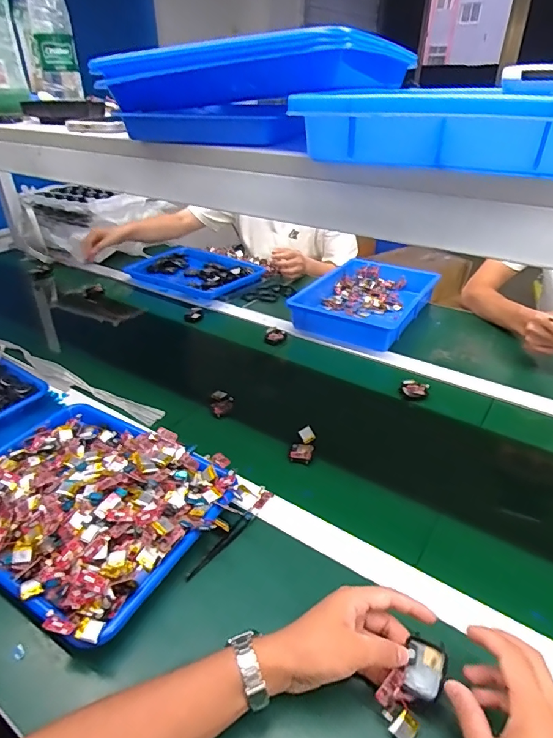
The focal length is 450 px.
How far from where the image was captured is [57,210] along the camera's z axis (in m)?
1.270

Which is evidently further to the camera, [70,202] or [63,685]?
[70,202]

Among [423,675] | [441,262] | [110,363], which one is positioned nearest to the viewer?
[423,675]

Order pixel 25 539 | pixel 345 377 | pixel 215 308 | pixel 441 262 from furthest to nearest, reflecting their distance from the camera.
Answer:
pixel 441 262 > pixel 215 308 > pixel 345 377 > pixel 25 539

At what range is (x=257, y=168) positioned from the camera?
1.343 feet

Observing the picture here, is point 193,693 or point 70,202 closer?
point 193,693

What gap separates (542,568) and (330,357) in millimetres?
497

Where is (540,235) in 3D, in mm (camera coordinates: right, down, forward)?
(177, -89, 304)

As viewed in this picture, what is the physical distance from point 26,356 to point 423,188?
2.665 ft

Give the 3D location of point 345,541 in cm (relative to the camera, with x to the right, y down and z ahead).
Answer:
(8.3, 20.6, 54.2)

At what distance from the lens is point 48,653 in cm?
44.2

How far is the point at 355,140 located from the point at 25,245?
129.7 cm

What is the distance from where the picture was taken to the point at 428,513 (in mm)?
558

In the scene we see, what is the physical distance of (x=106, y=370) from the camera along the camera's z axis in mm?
1444

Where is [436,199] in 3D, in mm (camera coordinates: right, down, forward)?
(116, -123, 328)

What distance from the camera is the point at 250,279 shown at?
1129 mm

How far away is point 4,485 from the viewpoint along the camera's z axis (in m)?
0.533

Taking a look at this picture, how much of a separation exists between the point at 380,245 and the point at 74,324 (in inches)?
68.82

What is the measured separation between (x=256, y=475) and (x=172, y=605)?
195 millimetres

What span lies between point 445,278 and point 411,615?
2389mm

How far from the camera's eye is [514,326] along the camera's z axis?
3.039 ft

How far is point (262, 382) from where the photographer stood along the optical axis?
53.89 inches
